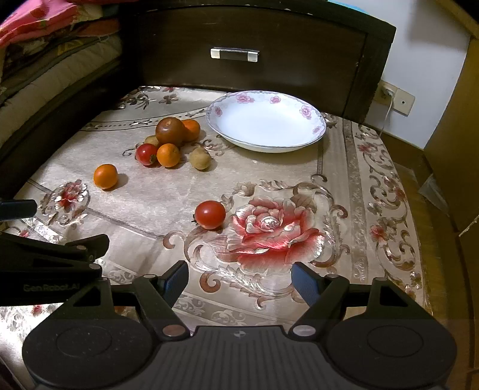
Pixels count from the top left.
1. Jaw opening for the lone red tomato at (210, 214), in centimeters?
Roughly 3.0 centimeters
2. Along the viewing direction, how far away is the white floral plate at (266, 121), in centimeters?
Roughly 34.0 centimeters
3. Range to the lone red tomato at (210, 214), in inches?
Roughly 8.1 inches
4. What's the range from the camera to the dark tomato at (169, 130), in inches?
Roughly 10.2 inches
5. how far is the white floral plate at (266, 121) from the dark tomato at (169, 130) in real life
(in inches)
Roughly 6.3 inches
